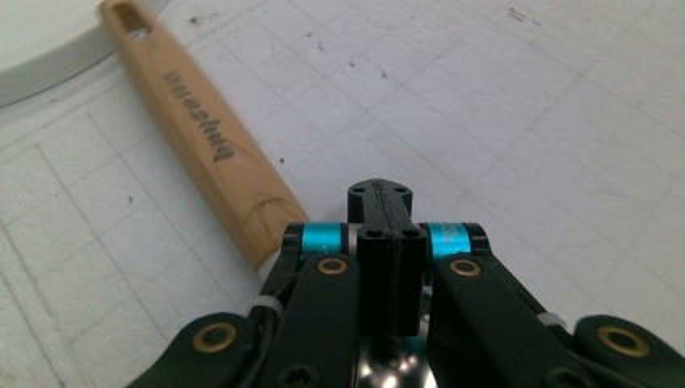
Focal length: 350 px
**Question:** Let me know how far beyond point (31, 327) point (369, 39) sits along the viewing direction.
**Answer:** 53 millimeters

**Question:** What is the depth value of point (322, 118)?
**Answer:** 135 millimeters

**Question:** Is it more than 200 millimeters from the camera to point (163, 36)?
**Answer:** nope

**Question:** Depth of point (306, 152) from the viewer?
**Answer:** 128 millimeters

